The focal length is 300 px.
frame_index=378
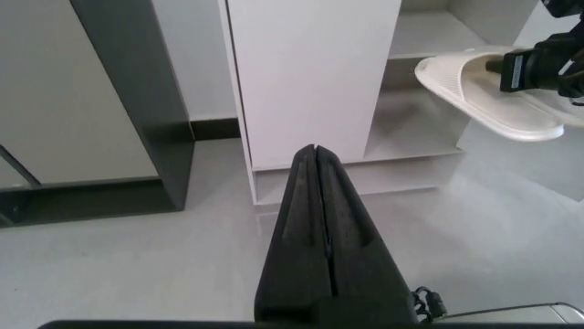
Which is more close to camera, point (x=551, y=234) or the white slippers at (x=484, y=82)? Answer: white slippers at (x=484, y=82)
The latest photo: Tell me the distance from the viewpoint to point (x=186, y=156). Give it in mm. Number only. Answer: 916
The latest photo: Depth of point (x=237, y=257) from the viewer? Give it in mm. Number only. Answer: 767
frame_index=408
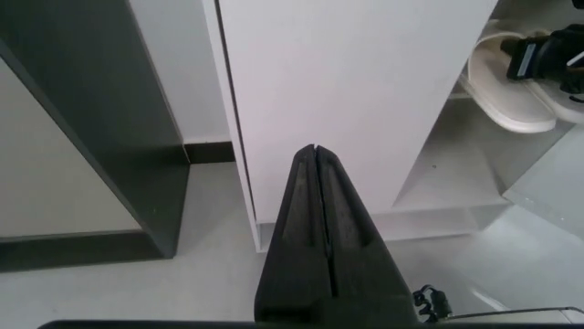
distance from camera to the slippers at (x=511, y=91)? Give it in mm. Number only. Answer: 414
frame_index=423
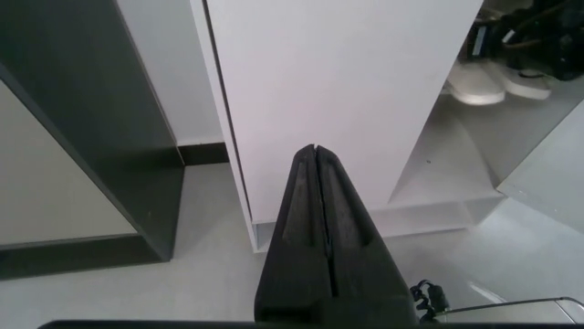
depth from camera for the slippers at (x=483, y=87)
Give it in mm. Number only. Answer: 426
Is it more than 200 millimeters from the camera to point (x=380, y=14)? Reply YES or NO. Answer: YES
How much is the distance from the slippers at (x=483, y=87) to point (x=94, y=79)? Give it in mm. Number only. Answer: 584
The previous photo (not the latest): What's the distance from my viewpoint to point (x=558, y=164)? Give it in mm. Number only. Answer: 518
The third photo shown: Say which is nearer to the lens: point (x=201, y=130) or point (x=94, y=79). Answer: point (x=94, y=79)
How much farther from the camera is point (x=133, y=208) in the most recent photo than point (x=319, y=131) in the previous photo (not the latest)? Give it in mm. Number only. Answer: 130
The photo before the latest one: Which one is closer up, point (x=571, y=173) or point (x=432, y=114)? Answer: point (x=432, y=114)
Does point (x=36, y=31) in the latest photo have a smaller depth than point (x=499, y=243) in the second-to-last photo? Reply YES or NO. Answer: YES
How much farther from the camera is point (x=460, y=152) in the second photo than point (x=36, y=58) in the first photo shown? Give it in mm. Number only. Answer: 213
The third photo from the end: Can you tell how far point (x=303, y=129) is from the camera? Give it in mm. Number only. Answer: 659
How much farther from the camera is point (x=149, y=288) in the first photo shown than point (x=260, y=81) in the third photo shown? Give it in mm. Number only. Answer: 373
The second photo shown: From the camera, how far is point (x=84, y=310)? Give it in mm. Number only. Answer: 639
